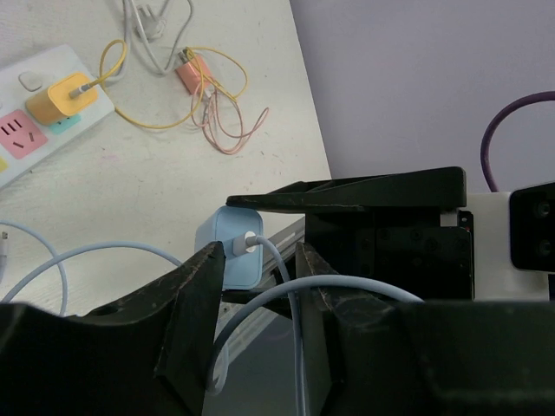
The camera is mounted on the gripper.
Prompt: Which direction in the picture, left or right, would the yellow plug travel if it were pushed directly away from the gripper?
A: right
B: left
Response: B

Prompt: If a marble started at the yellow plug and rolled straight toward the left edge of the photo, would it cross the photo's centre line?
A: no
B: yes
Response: A

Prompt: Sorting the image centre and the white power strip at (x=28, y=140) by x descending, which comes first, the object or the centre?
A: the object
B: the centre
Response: B

